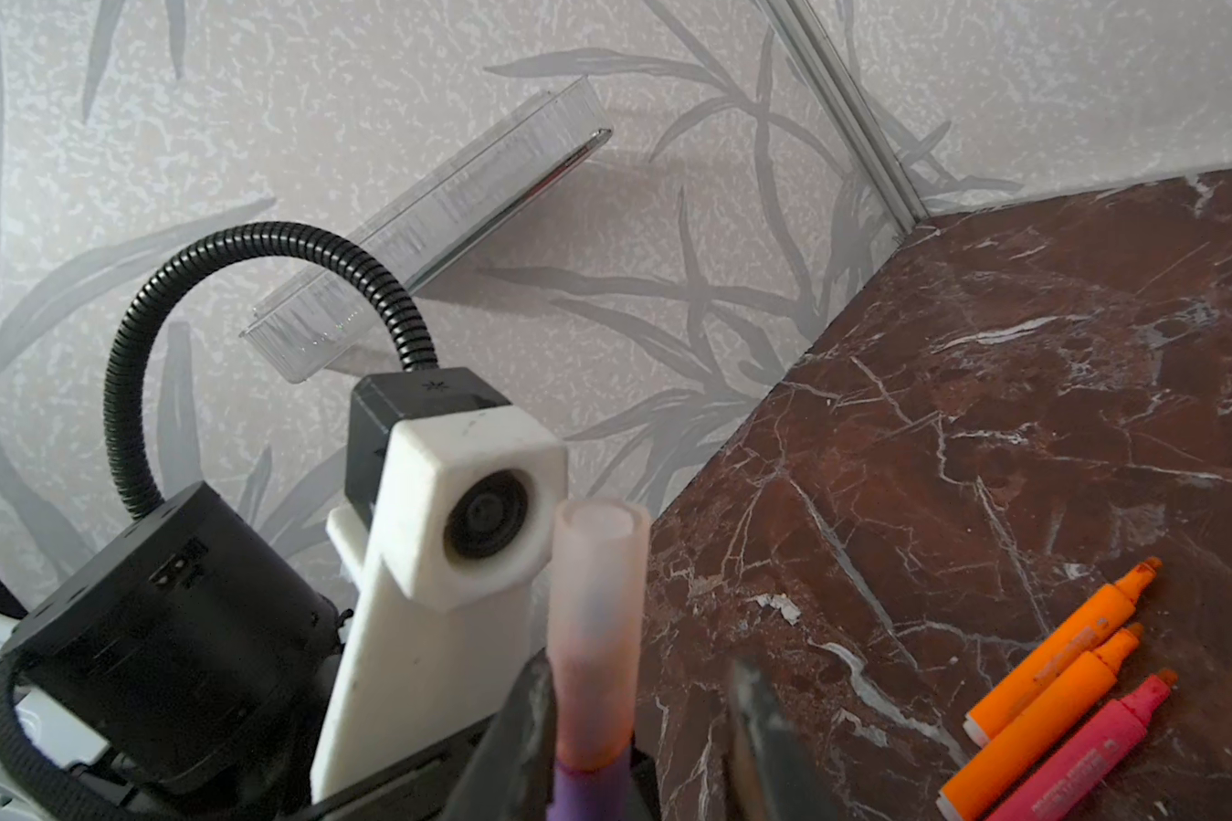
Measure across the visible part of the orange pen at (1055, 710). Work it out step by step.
Physical size ≈ 12.1 cm
Opposite edges: (946, 816), (1140, 629)
Size in the image = √((1140 - 946)² + (816 - 629)²) = 269 px
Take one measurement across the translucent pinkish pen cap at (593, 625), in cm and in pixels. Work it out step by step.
Physical size ≈ 4.1 cm
Opposite edges: (581, 770), (604, 500)
Size in the image = √((604 - 581)² + (770 - 500)²) = 271 px
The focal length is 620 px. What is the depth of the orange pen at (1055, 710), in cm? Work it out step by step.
Distance = focal length × physical size / size in the image = 620 × 12.1 / 269 = 27.9 cm
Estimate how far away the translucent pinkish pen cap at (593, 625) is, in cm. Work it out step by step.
Distance = focal length × physical size / size in the image = 620 × 4.1 / 271 = 9.4 cm
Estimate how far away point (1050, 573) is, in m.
0.343
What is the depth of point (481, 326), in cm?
65.1
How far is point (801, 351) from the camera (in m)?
0.789
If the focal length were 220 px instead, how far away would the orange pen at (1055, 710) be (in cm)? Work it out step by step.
Distance = focal length × physical size / size in the image = 220 × 12.1 / 269 = 9.9 cm
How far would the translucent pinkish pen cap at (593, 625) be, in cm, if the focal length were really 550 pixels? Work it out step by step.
Distance = focal length × physical size / size in the image = 550 × 4.1 / 271 = 8.3 cm
